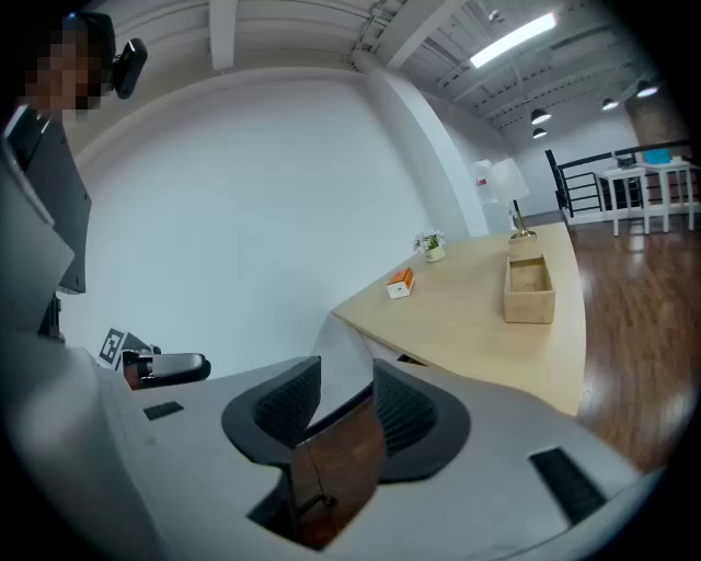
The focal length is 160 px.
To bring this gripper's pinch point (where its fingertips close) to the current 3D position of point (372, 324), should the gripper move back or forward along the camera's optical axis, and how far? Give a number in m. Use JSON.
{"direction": "forward", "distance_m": 0.512}

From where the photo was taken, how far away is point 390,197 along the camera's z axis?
1188 mm

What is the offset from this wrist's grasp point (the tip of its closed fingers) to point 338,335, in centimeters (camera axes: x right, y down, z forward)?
(-3.2, 31.5, 90.0)

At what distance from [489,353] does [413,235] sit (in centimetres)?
115.9

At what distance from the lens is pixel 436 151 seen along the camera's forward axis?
43.67 inches

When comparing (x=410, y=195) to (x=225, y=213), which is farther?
(x=410, y=195)

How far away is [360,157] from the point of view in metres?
1.090

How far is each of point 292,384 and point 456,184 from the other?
1.747m

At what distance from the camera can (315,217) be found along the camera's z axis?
0.957m

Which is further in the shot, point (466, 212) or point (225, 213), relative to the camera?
point (466, 212)

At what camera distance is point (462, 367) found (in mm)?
276

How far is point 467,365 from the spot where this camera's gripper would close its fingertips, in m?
0.336

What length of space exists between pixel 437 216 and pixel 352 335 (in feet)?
4.330

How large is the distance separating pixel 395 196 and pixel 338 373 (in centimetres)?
136.8

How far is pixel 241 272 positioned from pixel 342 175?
0.883 m

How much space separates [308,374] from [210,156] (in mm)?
1263

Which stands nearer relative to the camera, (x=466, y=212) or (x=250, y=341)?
(x=250, y=341)

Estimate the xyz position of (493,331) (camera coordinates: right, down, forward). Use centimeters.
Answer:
(35.1, 12.8, 30.3)

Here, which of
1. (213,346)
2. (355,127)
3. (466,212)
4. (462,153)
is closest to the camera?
(213,346)

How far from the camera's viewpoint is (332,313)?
98.4cm

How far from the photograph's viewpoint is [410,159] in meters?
1.303

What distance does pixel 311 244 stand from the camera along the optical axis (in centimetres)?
94.8

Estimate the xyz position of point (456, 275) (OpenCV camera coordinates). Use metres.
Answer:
(0.482, -0.008, 0.639)

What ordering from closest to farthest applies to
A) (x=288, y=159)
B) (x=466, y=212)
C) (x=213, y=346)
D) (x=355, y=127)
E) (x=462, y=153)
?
(x=213, y=346) → (x=288, y=159) → (x=355, y=127) → (x=466, y=212) → (x=462, y=153)

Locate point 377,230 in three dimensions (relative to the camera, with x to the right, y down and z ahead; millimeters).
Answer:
(227, -330, 1132)

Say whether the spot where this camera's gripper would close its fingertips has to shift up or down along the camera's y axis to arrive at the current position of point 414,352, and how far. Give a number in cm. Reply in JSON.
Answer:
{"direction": "down", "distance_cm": 14.2}

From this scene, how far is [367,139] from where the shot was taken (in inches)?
44.13
